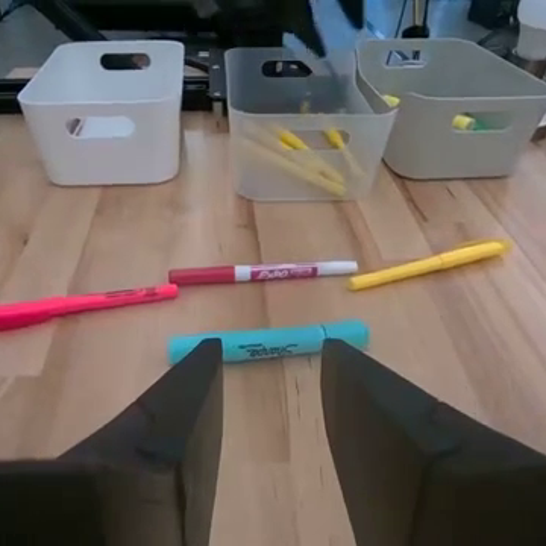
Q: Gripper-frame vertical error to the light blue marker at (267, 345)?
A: down: 8 centimetres
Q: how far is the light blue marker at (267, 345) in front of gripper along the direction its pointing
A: 16 centimetres
